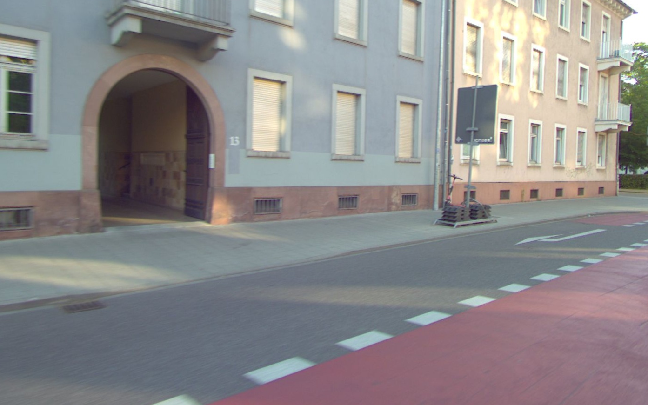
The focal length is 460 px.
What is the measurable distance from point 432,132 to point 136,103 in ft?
33.9

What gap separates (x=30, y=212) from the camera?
27.4 feet

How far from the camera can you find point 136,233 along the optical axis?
9.22 metres

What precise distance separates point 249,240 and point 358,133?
611 cm

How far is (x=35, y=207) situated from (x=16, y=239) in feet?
2.03

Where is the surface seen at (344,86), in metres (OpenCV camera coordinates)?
(0.59, -3.29, 13.47)

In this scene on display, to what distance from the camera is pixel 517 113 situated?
67.9 ft

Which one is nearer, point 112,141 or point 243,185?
point 243,185

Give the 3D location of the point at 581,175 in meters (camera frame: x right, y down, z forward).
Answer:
(13.94, -1.43, 25.69)

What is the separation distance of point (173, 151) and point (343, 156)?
4946mm

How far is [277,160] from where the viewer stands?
1209 cm

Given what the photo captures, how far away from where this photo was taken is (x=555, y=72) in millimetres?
22934

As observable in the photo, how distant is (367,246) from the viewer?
939cm

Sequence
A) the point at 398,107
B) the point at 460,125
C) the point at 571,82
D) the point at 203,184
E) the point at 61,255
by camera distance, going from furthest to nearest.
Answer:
1. the point at 571,82
2. the point at 398,107
3. the point at 460,125
4. the point at 203,184
5. the point at 61,255

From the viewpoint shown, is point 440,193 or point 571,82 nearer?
point 440,193

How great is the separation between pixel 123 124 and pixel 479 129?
12.5m

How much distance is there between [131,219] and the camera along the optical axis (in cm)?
1081

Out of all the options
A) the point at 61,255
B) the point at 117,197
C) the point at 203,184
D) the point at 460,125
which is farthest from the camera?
the point at 117,197

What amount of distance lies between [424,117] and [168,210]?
30.1 feet

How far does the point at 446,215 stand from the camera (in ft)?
42.7

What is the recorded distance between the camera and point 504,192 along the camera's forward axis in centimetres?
2038

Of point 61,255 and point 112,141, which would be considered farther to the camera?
point 112,141

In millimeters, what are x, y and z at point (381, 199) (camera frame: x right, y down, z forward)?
(1824, -110, 14901)
